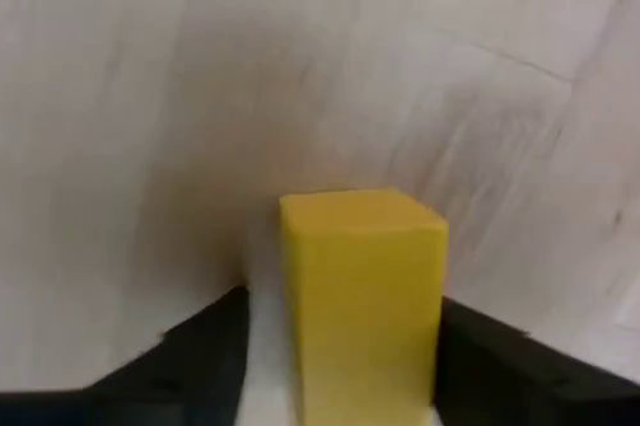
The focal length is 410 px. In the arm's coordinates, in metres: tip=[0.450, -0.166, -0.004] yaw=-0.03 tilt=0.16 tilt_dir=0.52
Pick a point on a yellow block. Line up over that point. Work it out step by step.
Yellow block: at (364, 237)
Spot straight below the gripper: (328, 301)
Error right in the picture ≈ -0.002 m
Error up in the picture ≈ 0.027 m
Picture right, in the arm's axes = (cos(yaw), sin(yaw)) = (cos(-0.03), sin(-0.03)) = (1.000, -0.030)
Picture up, in the arm's axes = (-sin(yaw), cos(yaw)) = (0.030, 1.000)
Move = error right * picture right + error up * picture up = -0.002 * (1.000, -0.030) + 0.027 * (0.030, 1.000) = (-0.001, 0.027) m
Goal = tip + move = (0.450, -0.166) + (-0.001, 0.027) = (0.449, -0.139) m
Distance to move = sqrt((-0.001)^2 + 0.027^2) = 0.027 m
Lined up already (within 0.02 m)? 0.027 >= 0.02, so no
